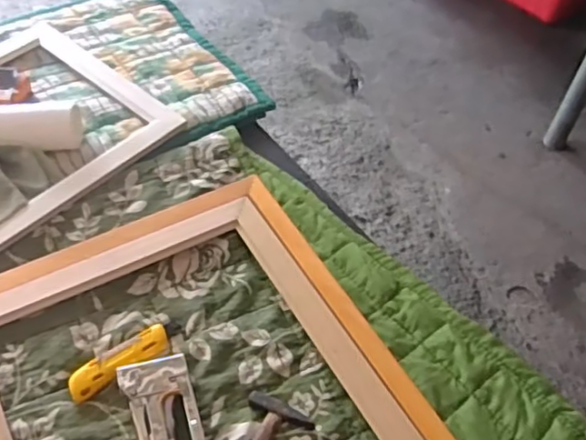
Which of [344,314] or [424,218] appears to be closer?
[344,314]

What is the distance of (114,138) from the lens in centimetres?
98.5

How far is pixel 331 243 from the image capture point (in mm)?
898

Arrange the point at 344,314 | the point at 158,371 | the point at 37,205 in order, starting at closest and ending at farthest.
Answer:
the point at 158,371 → the point at 344,314 → the point at 37,205

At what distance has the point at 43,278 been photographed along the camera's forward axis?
80.0 centimetres

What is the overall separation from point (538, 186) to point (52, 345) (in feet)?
5.719

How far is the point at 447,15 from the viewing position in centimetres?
279.4

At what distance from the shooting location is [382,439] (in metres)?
0.698

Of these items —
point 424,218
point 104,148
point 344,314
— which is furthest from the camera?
point 424,218

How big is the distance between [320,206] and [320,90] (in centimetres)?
155.9

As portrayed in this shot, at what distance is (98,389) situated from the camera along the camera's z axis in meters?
0.723

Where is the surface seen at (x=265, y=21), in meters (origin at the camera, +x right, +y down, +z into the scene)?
(-0.117, -0.819, 2.681)

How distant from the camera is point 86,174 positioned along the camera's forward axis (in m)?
0.930

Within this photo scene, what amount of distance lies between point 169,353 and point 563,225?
159.6cm

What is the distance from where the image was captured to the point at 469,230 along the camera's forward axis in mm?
1986

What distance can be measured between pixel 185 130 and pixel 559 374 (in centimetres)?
122.6

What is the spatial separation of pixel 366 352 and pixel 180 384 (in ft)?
0.727

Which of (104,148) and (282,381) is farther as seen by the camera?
(104,148)

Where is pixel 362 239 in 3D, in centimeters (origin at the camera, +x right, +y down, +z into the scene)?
(9.7, 2.8, 91.4)

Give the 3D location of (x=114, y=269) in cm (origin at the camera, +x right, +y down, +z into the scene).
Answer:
(-23.8, 6.6, 83.5)

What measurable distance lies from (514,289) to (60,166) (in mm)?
1371

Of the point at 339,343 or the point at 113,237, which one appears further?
the point at 113,237

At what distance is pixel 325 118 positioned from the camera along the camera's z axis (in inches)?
90.54
